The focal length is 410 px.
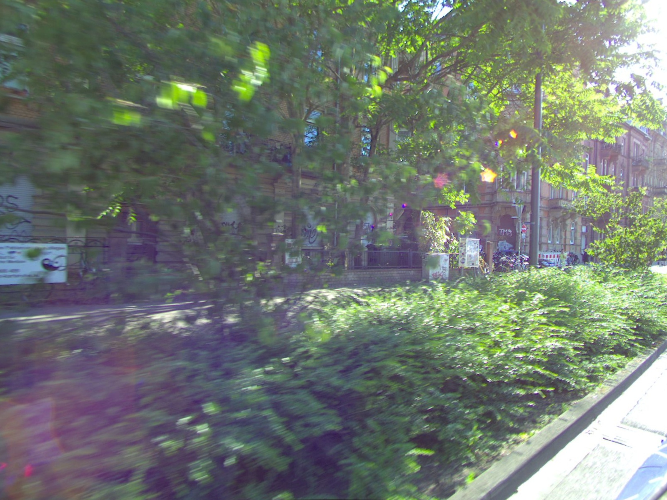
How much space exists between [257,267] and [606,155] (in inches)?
1980

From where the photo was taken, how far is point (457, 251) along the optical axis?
16.0 m

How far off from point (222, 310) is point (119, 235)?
257cm

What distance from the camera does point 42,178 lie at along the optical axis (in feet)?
8.56

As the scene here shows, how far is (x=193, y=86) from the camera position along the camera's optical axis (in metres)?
1.37

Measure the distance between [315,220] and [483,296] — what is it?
8.81ft

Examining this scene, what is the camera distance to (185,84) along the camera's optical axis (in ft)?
4.31

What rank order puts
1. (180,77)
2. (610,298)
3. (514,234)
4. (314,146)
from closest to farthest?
1. (180,77)
2. (314,146)
3. (610,298)
4. (514,234)

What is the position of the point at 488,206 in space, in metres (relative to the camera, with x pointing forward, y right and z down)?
(32.75, 12.28, -3.28)

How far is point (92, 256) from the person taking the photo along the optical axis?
7.55 ft

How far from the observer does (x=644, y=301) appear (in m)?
6.81

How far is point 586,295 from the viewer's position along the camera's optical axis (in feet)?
20.2

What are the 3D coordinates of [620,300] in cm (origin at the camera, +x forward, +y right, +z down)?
(653, 452, 76)

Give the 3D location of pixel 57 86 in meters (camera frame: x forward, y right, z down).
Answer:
(2.42, -1.62, -0.92)

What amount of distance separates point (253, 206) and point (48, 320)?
549cm

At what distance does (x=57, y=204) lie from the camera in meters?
2.72

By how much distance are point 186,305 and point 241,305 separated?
42.7 inches

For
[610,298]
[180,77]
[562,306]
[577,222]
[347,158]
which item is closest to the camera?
[180,77]

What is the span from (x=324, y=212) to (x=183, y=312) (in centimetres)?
543

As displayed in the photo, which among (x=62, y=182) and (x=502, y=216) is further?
(x=502, y=216)

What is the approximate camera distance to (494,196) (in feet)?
107

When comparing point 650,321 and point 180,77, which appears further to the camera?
point 650,321

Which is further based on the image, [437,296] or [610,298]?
[610,298]
